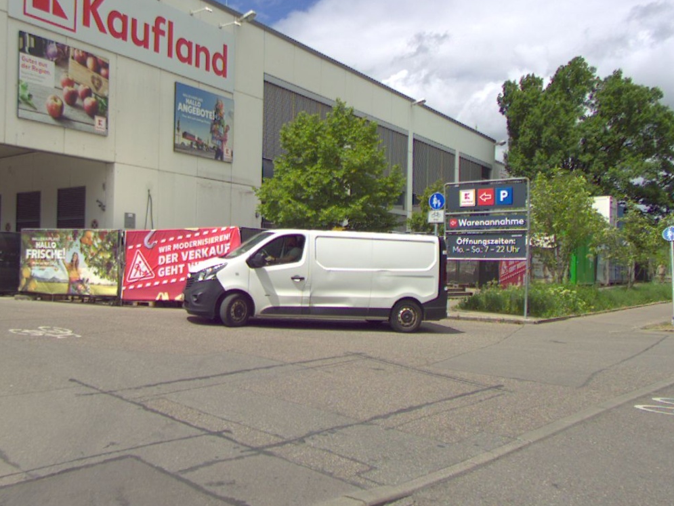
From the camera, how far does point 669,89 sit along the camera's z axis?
178ft

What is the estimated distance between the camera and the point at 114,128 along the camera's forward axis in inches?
868

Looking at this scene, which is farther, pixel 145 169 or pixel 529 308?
pixel 145 169

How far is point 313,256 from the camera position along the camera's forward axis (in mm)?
13237

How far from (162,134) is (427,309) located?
1388 centimetres

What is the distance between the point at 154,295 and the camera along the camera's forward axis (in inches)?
672

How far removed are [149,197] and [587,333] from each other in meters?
14.8

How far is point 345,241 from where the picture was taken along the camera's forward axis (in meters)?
13.5

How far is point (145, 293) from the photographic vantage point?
675 inches

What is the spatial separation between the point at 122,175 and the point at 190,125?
401cm

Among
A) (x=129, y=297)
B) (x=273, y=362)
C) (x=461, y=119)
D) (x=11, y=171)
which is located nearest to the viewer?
(x=273, y=362)

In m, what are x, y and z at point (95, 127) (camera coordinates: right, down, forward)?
(-7.94, -4.02, 21.21)

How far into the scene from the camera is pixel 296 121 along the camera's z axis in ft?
80.8

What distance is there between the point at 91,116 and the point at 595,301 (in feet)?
54.0

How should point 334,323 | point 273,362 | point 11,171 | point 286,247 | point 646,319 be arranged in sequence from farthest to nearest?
point 11,171, point 646,319, point 334,323, point 286,247, point 273,362

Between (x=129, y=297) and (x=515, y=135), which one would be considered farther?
(x=515, y=135)

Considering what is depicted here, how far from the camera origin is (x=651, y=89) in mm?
54153

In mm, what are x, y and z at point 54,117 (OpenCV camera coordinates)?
(-8760, -4088, 19814)

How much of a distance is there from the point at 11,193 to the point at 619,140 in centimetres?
5466

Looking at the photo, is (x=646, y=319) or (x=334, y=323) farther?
(x=646, y=319)

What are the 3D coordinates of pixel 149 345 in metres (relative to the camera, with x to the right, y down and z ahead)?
(-2.74, 1.31, 9.57)

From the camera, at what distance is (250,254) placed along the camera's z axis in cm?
1288

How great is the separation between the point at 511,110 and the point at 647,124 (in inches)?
372
